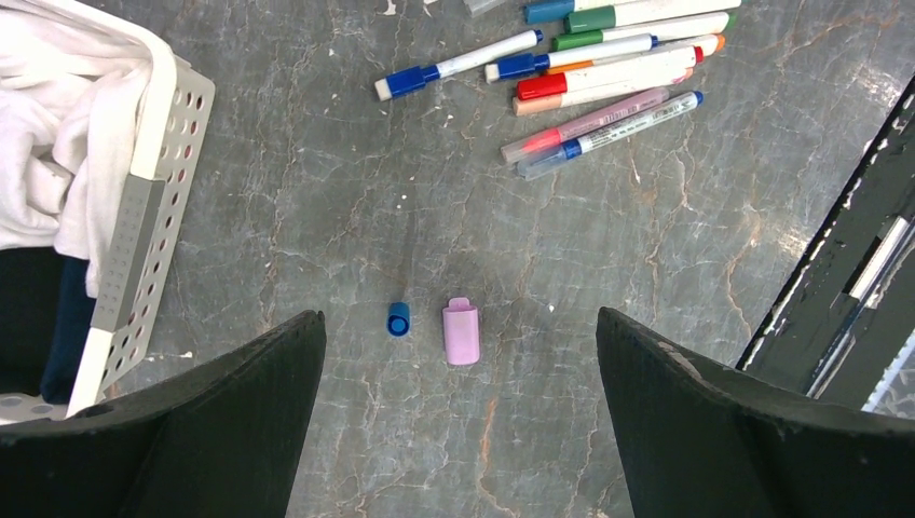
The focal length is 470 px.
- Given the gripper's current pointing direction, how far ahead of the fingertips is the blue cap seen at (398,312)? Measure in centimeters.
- 8.8 centimeters more.
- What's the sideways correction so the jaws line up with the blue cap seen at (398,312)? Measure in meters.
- Something like 0.041 meters to the left.
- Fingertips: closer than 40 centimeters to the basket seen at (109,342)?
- yes
